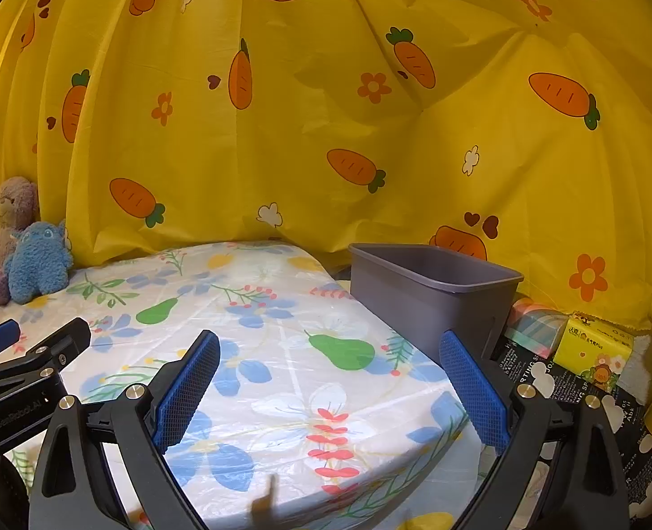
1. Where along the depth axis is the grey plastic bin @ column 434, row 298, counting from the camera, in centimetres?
29.3 cm.
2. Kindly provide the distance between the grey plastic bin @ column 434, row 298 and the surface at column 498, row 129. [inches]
16.7 in.
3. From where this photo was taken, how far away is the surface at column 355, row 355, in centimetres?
30.8 cm.
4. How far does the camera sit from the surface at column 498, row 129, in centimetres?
44.2 cm.
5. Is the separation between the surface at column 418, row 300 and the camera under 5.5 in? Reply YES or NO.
NO.
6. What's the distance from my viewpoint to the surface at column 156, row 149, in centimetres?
52.0 cm.
